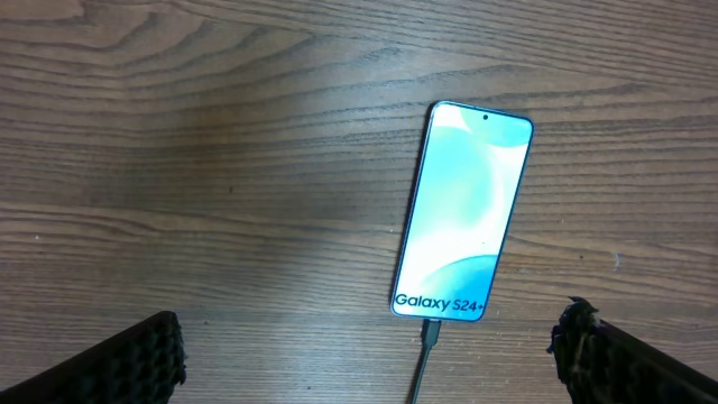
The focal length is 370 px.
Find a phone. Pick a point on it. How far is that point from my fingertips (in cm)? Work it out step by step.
Where the fingertips would meet: pixel (356, 332), depth ≈ 9.5 cm
Phone: pixel (477, 139), depth ≈ 24.7 cm
Ahead = object depth − fingertip depth = 24.7 − 9.5 = 15.2 cm
Right of the fingertips ≈ 8.1 cm
Down from the fingertips ≈ -7.7 cm
Distance = √(ahead² + right² + down²) = √(15.2² + 8.1² + (-7.7)²) = 18.9 cm
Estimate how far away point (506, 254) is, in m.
0.282
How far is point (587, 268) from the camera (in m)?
0.295
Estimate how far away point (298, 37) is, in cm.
22.6
